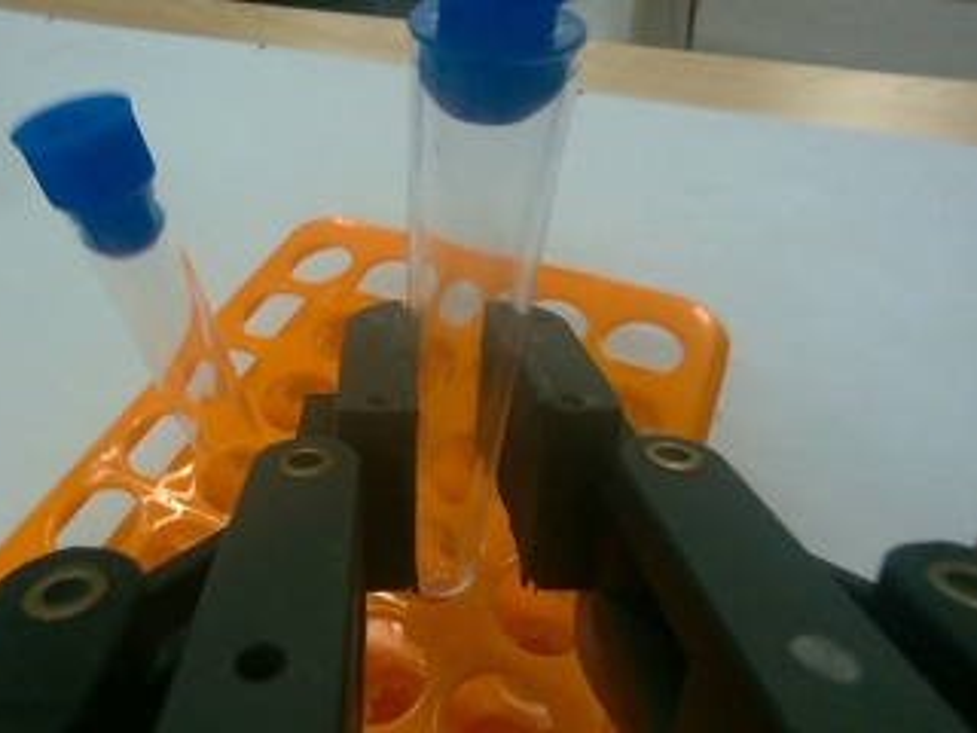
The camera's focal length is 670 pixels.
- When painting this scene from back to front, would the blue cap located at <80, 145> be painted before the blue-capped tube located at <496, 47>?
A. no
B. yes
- B
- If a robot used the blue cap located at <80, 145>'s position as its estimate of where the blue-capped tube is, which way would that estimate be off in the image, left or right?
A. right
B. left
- B
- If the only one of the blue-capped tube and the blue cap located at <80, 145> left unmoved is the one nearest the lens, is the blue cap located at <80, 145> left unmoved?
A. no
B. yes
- A
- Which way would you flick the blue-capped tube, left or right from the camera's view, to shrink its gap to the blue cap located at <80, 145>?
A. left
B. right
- A
